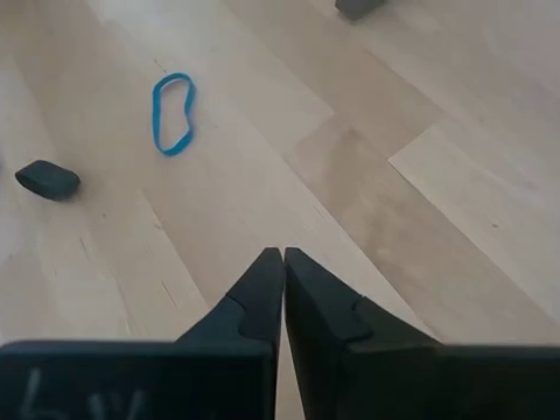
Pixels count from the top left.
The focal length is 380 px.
By my estimate, the point at (401, 279) is 211 mm from the camera.
The point at (459, 331) has a depth from the camera of 197 mm.
The distance from the point at (407, 34) to the point at (538, 96) is 90 mm.
Seen from the camera, the point at (407, 34) lies at a depth of 268 mm.
The actual distance between the point at (401, 279) and the point at (524, 156) is close to 97 mm.
Comparing how far the point at (345, 37) and the point at (524, 156) are from the camera, the nearer is the point at (524, 156).
